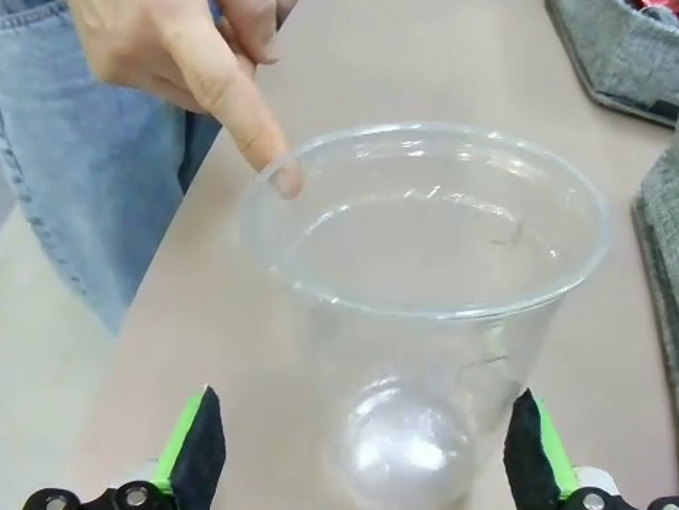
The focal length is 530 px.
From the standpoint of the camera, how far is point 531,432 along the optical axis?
12.1 cm

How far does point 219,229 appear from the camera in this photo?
10.39 inches

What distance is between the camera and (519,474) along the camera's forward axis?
0.123 m

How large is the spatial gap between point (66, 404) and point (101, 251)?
0.801 metres

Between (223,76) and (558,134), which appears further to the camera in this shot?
(558,134)

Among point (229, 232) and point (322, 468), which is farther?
point (229, 232)

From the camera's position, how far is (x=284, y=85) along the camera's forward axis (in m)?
0.355

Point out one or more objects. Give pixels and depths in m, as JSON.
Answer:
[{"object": "cup", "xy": [430, 284], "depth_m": 0.243}]

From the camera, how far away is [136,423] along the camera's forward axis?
19.4 centimetres

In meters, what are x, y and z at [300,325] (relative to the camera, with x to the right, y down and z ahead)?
(-0.017, 0.031, 0.227)

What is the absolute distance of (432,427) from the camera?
0.648ft

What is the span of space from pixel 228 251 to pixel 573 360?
170 mm

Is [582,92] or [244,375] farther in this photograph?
[582,92]

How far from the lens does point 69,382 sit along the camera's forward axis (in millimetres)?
1146

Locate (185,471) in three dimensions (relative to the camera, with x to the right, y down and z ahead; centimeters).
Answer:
(-3.4, 4.8, 10.8)

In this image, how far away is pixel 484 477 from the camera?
0.184 meters

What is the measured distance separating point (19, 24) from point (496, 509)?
0.441 meters

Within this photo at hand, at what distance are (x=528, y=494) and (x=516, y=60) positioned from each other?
1.212 feet
